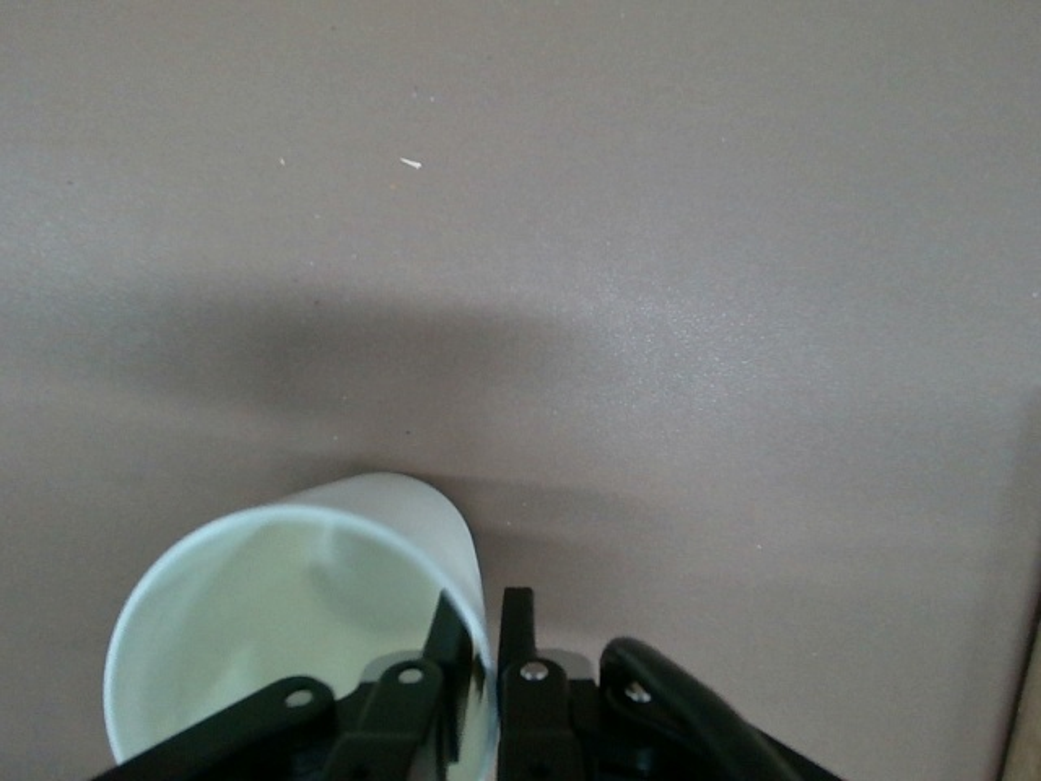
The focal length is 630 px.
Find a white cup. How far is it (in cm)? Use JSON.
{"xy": [316, 584], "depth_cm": 19.6}
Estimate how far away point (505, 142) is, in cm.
19.2
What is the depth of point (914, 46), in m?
0.192
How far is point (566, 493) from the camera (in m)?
0.199
